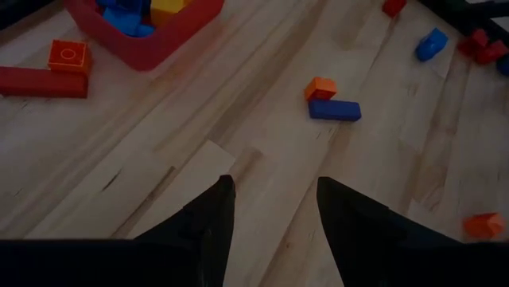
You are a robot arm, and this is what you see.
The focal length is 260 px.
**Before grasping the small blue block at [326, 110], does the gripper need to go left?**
no

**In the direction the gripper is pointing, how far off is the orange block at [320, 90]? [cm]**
25.1 cm

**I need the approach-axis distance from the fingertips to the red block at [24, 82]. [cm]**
16.4 cm

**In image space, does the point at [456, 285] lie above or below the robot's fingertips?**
below

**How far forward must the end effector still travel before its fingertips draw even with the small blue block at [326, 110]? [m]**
0.251 m

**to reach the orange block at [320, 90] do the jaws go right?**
yes

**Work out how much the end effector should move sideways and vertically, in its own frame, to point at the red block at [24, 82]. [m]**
left: 0.243 m; up: 0.028 m

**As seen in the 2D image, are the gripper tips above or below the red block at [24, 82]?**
below

